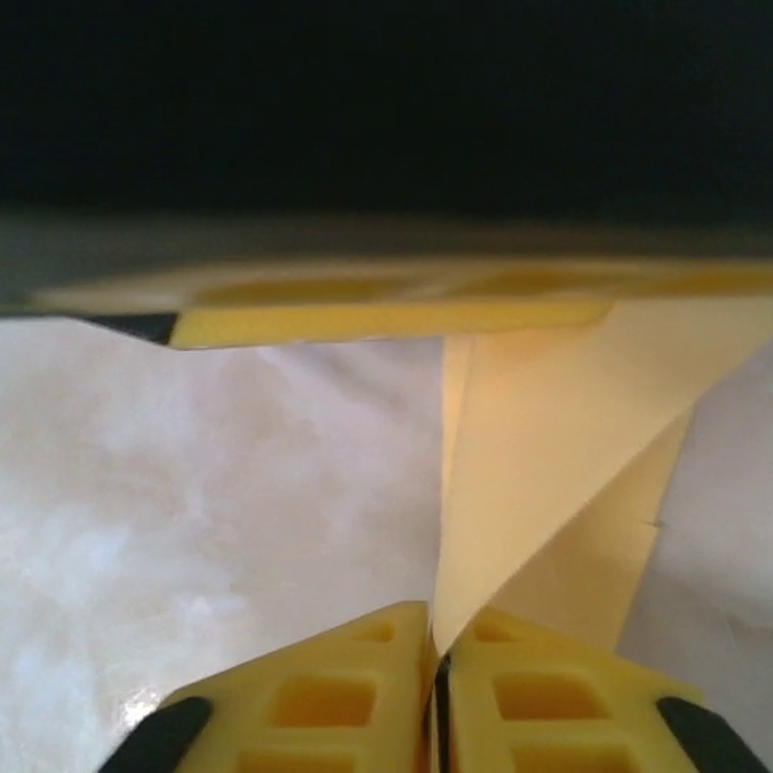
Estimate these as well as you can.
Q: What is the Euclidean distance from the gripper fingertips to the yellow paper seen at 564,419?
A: roughly 37 mm
